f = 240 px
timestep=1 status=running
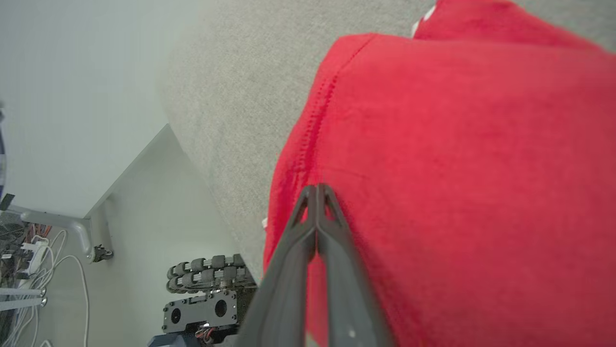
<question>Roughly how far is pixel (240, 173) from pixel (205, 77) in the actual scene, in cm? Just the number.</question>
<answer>16.6</answer>
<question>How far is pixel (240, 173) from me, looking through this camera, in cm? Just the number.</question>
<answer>20.9</answer>
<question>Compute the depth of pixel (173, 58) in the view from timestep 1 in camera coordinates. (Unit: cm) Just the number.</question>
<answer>38.4</answer>
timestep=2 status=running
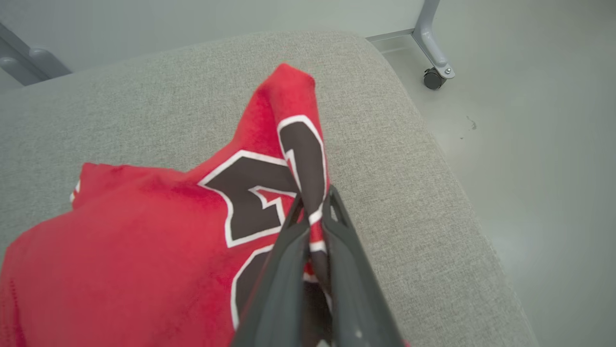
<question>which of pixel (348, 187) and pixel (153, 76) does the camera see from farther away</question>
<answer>pixel (153, 76)</answer>
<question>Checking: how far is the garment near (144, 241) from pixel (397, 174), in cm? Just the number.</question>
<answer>18.4</answer>
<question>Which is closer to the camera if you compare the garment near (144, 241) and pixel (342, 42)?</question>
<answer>garment near (144, 241)</answer>
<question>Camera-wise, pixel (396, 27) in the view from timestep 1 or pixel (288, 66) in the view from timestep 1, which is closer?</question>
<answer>pixel (396, 27) in the view from timestep 1</answer>
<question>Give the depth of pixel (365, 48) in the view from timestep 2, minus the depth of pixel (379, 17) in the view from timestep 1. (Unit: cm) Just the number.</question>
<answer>7.4</answer>
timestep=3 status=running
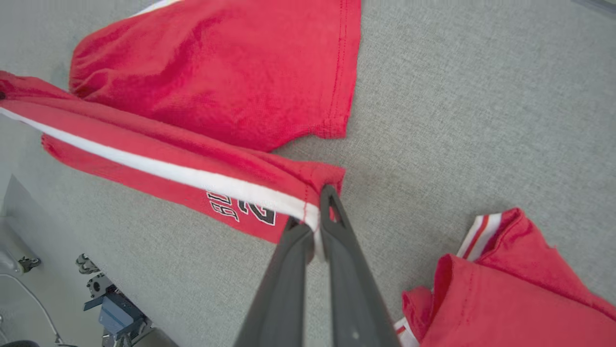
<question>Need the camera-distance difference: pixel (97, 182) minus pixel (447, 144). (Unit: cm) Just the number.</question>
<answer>9.0</answer>
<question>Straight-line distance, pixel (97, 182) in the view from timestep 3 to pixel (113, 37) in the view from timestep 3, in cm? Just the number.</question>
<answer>16.6</answer>
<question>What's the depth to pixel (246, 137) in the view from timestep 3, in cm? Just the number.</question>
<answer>21.8</answer>
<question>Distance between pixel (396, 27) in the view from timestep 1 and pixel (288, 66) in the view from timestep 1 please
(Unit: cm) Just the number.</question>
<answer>9.6</answer>
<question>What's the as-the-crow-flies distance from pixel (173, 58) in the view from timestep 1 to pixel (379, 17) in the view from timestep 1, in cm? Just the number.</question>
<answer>34.9</answer>
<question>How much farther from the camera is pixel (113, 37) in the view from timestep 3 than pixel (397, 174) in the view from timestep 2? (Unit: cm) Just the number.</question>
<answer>5.8</answer>
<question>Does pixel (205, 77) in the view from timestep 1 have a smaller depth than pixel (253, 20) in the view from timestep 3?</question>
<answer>No</answer>
